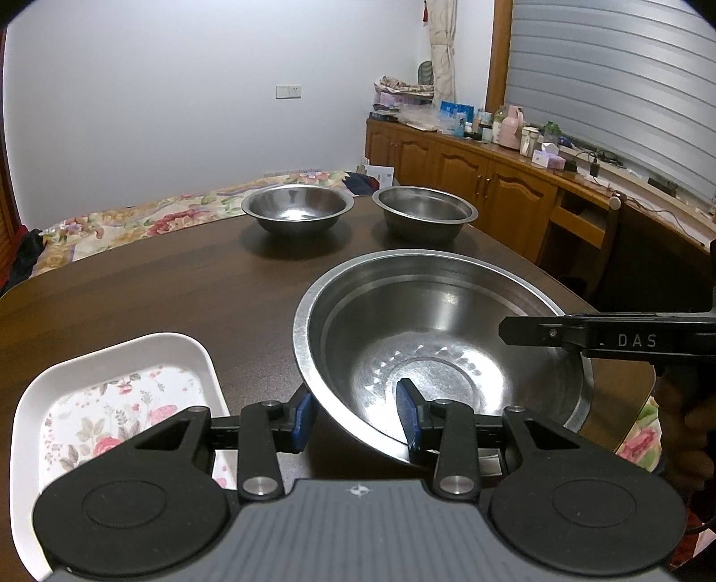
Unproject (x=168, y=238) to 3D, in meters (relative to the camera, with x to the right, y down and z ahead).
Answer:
(-0.242, -0.092, 0.361)

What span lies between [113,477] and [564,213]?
4.524ft

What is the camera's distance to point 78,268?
30.1 cm

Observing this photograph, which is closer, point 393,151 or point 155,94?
point 155,94

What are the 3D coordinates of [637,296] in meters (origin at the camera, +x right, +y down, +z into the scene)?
(0.634, -0.035, 0.571)

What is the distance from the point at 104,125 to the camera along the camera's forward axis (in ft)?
4.128

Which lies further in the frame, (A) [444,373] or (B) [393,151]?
(B) [393,151]

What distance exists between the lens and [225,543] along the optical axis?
0.145 ft

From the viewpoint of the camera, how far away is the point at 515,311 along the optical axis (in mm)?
215

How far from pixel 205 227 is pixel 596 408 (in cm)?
46.3

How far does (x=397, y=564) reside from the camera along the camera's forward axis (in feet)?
0.138

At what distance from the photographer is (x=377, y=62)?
183.7 cm

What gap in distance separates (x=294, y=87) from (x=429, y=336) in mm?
2133

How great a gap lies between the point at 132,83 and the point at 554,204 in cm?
224.0

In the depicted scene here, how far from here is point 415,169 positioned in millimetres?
1797

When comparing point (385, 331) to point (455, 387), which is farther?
point (385, 331)

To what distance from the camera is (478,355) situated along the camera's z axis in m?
0.215

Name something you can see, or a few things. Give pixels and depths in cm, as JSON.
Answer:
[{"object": "dark wooden table", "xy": [179, 287], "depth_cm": 28.3}, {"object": "white floral tray", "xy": [112, 403], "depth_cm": 15.7}]
